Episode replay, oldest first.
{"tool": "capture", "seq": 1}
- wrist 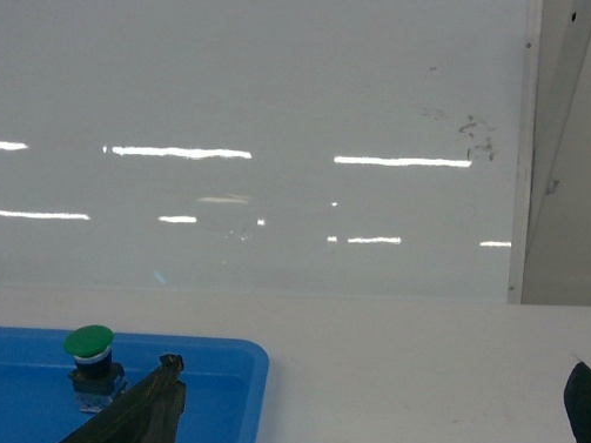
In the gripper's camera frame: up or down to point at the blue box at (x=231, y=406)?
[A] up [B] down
[B]
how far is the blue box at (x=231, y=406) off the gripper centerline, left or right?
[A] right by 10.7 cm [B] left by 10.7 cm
[B]
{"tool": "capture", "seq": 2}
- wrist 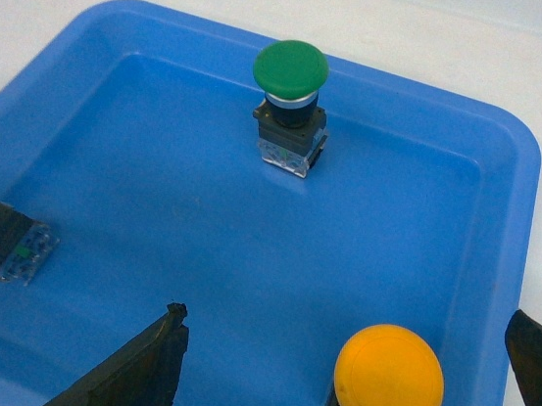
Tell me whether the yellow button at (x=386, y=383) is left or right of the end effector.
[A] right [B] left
[A]
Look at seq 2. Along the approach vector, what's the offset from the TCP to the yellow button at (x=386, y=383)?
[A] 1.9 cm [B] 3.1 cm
[A]
